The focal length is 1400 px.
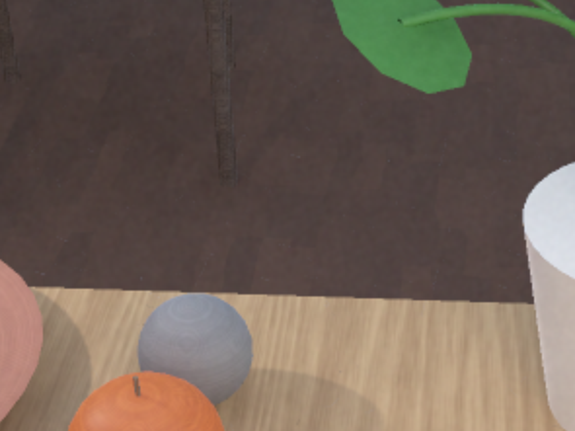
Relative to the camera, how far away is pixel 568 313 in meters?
0.61

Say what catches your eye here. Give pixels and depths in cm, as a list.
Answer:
- ball (197, 344): 66.0 cm

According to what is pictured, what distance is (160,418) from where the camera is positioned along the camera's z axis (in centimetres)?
59.6

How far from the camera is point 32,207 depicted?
2.16 m

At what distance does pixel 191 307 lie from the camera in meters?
0.67

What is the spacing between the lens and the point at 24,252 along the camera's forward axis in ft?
6.75

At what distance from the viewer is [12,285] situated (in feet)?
2.48

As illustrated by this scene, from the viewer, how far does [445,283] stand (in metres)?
1.94
